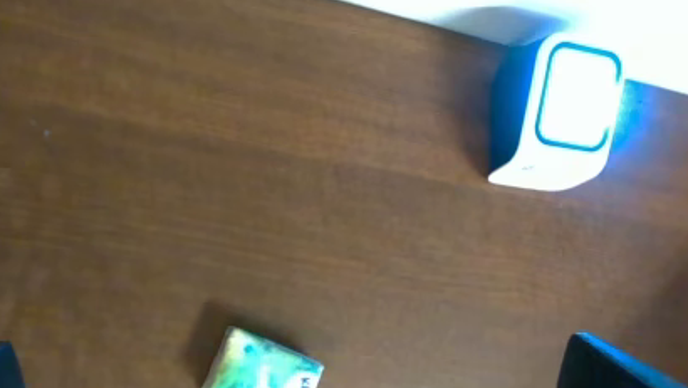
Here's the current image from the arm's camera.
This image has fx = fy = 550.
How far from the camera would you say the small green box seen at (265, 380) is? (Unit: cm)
39.0
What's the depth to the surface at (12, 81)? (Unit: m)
0.388
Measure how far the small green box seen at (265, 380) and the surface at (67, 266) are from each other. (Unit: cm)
16.6
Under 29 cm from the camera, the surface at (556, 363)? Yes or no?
No
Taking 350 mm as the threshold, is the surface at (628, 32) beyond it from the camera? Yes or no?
Yes
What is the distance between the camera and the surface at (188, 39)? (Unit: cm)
44.2
